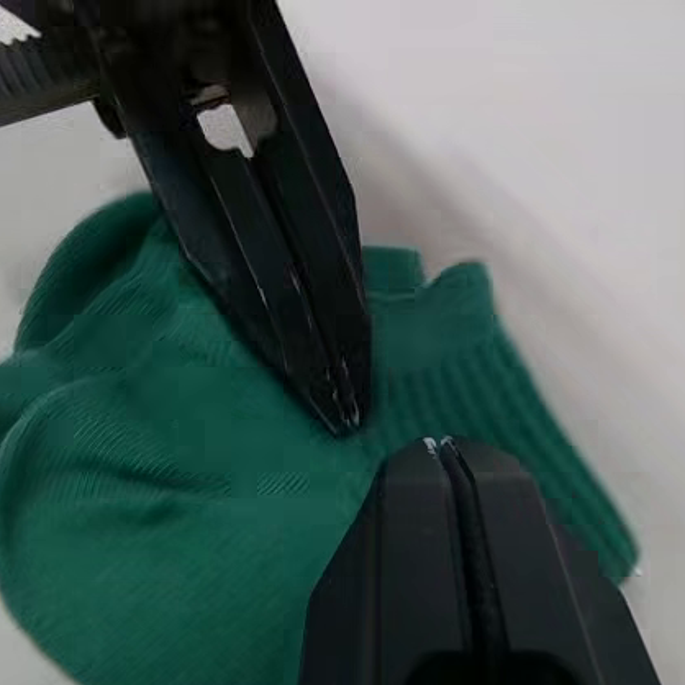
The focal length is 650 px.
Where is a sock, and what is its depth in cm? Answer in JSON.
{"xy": [156, 508], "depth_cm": 10.0}
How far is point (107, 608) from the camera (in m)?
0.085
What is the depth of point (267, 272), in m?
0.112
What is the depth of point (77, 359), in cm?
12.3
